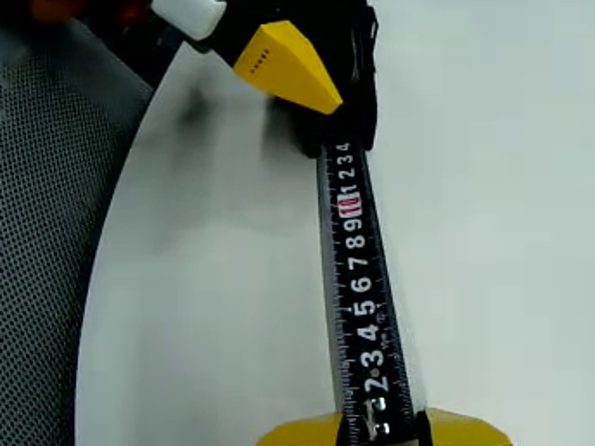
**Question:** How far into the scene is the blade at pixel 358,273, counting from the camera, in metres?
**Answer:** 0.140 meters

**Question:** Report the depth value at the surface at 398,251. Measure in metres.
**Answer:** 0.156 meters

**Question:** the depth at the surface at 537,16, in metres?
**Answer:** 0.261 meters

